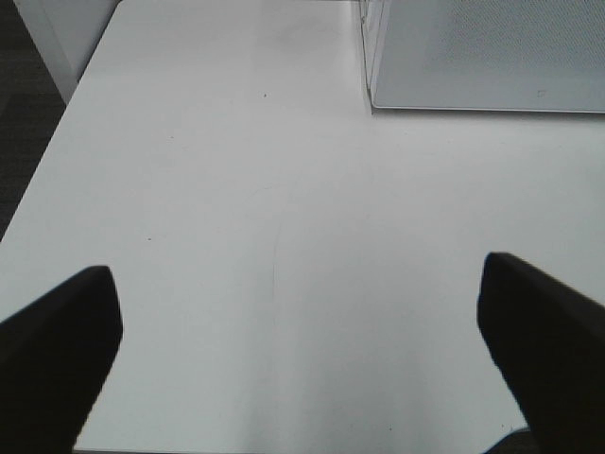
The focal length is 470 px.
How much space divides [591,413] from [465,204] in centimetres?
40.4

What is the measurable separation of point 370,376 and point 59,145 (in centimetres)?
40.2

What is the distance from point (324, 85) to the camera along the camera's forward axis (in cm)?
58.0

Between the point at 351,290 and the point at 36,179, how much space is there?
339mm

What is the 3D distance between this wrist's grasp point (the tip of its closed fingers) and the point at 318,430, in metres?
0.255

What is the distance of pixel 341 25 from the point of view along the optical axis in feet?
2.170

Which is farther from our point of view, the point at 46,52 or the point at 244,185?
the point at 46,52

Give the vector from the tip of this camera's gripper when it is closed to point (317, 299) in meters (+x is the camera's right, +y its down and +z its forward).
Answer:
(0.014, 0.049, 0.282)

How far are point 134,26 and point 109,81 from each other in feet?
0.395

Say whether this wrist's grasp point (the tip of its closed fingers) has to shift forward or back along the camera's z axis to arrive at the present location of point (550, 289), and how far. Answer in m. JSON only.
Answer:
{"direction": "back", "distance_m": 0.023}

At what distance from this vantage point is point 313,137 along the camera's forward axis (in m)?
0.524

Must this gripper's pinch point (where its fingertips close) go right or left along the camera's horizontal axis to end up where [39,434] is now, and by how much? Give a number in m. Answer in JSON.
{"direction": "left", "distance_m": 0.048}

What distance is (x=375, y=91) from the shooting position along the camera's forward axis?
1.659 feet

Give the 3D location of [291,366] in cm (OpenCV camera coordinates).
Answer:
(-0.7, 12.6, 36.8)

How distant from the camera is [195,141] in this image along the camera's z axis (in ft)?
1.700

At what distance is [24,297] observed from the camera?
401mm

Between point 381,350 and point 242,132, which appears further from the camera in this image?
point 242,132

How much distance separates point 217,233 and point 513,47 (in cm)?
34.2

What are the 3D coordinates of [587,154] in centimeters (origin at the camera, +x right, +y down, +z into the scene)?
(31.1, -5.6, 51.2)

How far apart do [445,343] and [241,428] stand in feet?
0.566

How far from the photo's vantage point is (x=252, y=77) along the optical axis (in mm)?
590

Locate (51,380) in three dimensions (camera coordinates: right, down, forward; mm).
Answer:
(-49, 34, 92)

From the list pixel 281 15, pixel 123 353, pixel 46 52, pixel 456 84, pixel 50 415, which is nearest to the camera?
pixel 50 415

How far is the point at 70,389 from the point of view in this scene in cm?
9.9

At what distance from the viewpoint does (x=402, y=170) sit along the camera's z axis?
49.5 cm

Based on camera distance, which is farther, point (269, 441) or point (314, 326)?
point (314, 326)

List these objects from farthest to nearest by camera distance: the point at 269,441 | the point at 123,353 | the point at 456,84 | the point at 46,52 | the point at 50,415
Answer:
the point at 46,52, the point at 456,84, the point at 123,353, the point at 269,441, the point at 50,415
